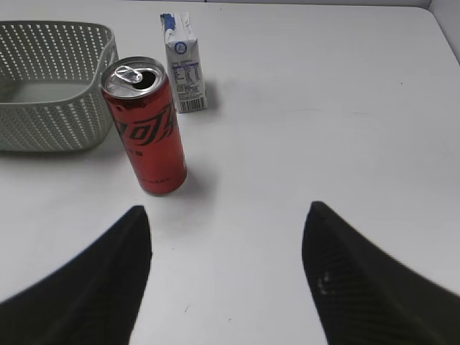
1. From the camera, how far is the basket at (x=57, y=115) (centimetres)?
roughly 35.8 centimetres
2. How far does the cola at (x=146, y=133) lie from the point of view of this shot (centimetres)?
roughly 30.7 centimetres
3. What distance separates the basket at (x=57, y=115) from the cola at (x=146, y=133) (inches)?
roughly 4.5 inches
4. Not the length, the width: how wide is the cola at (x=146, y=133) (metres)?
roughly 0.053 metres
